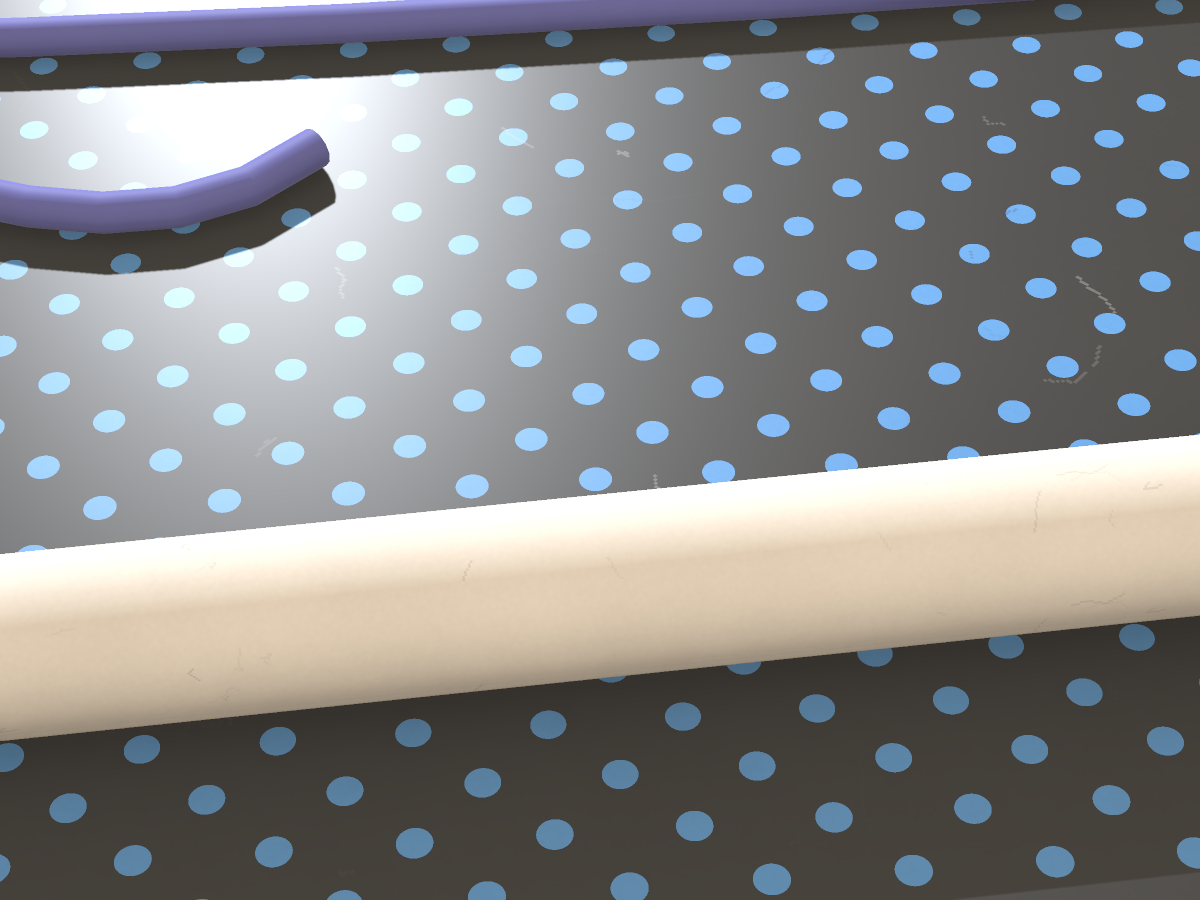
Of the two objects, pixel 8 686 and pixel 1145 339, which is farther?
pixel 1145 339

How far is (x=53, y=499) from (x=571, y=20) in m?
0.135

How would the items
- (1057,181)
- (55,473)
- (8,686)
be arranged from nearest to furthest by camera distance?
(8,686), (55,473), (1057,181)

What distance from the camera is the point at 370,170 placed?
16.94 inches

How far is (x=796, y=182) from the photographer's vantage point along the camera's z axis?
1.397 feet

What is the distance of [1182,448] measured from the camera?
0.345 metres

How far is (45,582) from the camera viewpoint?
0.332 metres

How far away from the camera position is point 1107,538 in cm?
33.8

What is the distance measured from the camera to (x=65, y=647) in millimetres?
329

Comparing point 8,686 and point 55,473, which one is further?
point 55,473

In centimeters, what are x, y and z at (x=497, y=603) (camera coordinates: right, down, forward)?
(-1.3, 2.0, 33.2)

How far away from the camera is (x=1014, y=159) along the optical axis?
429 mm

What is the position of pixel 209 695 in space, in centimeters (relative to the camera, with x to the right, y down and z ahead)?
(-5.1, 3.2, 33.3)

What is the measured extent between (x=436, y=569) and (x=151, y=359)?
0.087m

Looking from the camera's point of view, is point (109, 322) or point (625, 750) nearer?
point (625, 750)

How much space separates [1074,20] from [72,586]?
0.219m

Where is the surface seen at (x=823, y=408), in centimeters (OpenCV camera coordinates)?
(3.4, -0.6, 38.8)

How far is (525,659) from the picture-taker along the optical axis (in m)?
0.336

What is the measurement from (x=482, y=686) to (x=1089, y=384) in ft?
0.366

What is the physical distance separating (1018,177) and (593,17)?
82 millimetres

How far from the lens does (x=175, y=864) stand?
331 millimetres

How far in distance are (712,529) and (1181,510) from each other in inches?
2.45

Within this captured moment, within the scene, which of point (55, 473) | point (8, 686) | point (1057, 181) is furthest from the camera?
point (1057, 181)
